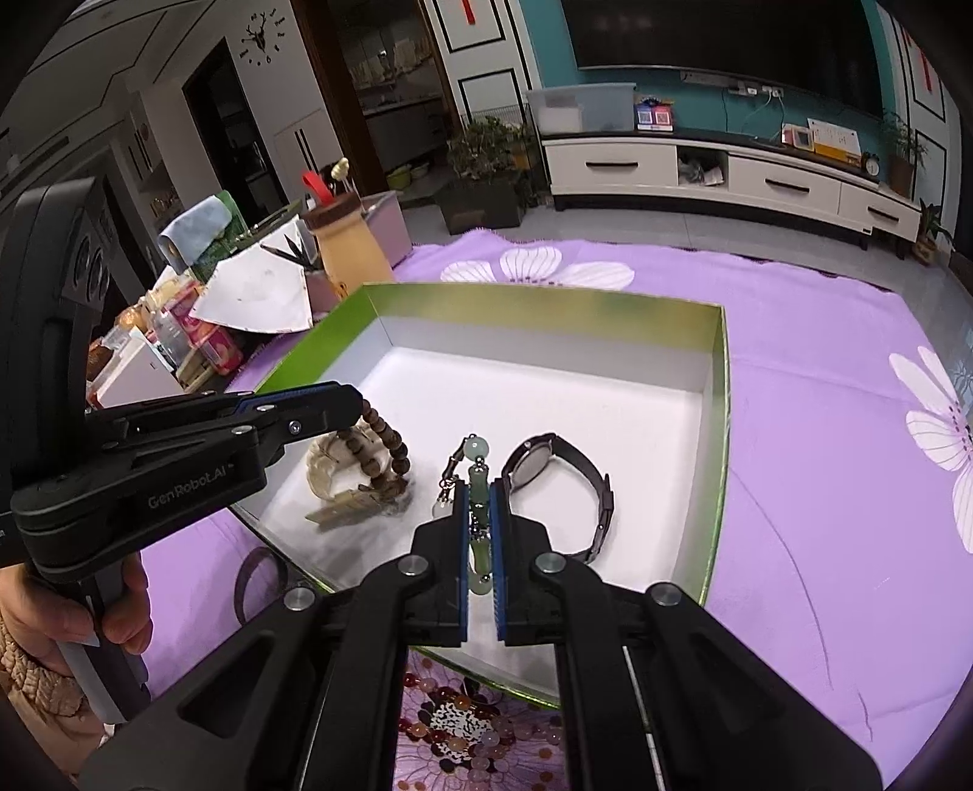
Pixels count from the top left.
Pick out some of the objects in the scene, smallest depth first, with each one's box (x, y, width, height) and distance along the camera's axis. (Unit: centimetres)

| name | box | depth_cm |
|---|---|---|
| black wristwatch | [501, 433, 113, 131] | 20.0 |
| green and white box | [235, 284, 495, 420] | 24.4 |
| tan plastic bottle | [302, 193, 92, 105] | 35.0 |
| clear plastic storage box | [528, 83, 107, 52] | 121.2 |
| potted plant | [435, 116, 90, 119] | 152.5 |

